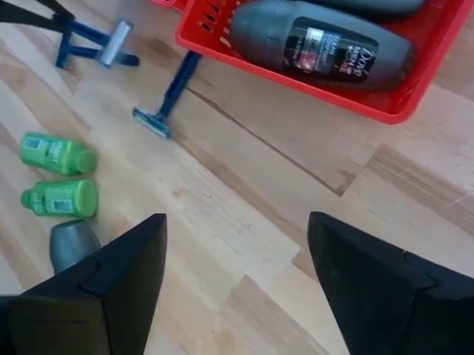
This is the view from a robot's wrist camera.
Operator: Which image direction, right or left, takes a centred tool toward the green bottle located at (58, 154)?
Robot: Left
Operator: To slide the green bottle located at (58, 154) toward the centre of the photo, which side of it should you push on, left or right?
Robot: Left
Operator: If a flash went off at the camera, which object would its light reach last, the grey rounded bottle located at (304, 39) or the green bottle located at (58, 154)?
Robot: The green bottle
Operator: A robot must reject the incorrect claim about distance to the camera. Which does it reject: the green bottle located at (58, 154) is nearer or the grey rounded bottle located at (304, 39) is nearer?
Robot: The green bottle is nearer
